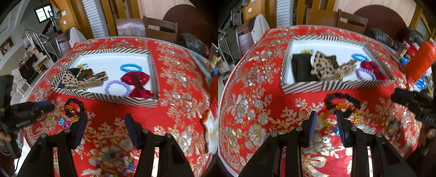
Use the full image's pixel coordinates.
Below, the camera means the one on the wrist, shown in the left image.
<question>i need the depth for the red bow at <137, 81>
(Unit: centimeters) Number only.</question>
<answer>19.8</answer>
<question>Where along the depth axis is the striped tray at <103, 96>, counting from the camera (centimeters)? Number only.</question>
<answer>18.6</answer>
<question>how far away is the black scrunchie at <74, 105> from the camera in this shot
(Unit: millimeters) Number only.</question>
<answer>228</answer>
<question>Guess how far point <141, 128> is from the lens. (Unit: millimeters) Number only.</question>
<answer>81</answer>
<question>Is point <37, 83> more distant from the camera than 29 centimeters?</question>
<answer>yes</answer>
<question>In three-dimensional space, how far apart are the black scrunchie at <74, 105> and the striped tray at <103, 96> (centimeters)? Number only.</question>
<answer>9.9</answer>
